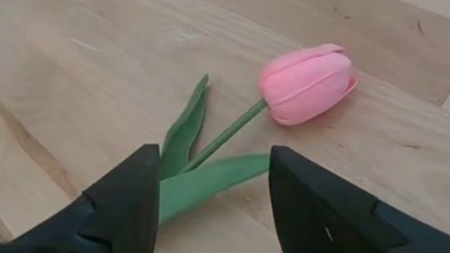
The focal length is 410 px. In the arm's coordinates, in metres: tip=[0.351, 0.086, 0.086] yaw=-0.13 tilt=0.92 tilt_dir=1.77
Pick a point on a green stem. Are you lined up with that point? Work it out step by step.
Green stem: at (254, 111)
Where the gripper would land if it went straight down: (285, 220)
Offset right in the image: about -0.007 m
Offset up in the image: about 0.051 m
Image right, in the arm's axes = (cos(yaw), sin(yaw)) = (cos(-0.13), sin(-0.13)) = (0.992, -0.130)
Image up, in the arm's axes = (-sin(yaw), cos(yaw)) = (0.130, 0.992)
Move = offset right * image right + offset up * image up = -0.007 * (0.992, -0.130) + 0.051 * (0.130, 0.992) = (0.000, 0.052) m
Target = tip + move = (0.351, 0.086) + (0.000, 0.052) = (0.351, 0.138) m
Length of the move = sqrt(0.000^2 + 0.052^2) = 0.052 m
Lined up (within 0.02 m)? 0.052 >= 0.02, so no
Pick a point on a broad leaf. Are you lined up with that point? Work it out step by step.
Broad leaf: at (190, 188)
Where the gripper would land if it went straight down: (285, 220)
Offset right in the image: about -0.037 m
Offset up in the image: about 0.013 m
Image right, in the arm's axes = (cos(yaw), sin(yaw)) = (cos(-0.13), sin(-0.13)) = (0.992, -0.130)
Image up, in the arm's axes = (-sin(yaw), cos(yaw)) = (0.130, 0.992)
Move = offset right * image right + offset up * image up = -0.037 * (0.992, -0.130) + 0.013 * (0.130, 0.992) = (-0.035, 0.018) m
Target = tip + move = (0.351, 0.086) + (-0.035, 0.018) = (0.316, 0.104) m
Length of the move = sqrt((-0.035)^2 + 0.018^2) = 0.039 m
Lined up (within 0.02 m)? 0.039 >= 0.02, so no
